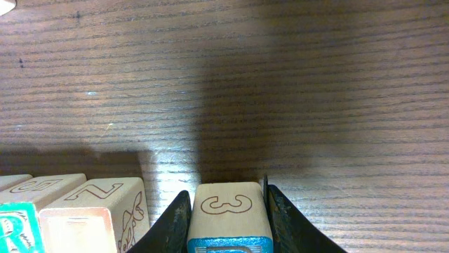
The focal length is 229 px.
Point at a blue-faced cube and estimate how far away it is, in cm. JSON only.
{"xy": [228, 207], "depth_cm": 8.6}
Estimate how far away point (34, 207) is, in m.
0.09
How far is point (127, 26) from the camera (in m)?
0.10
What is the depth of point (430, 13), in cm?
9.2
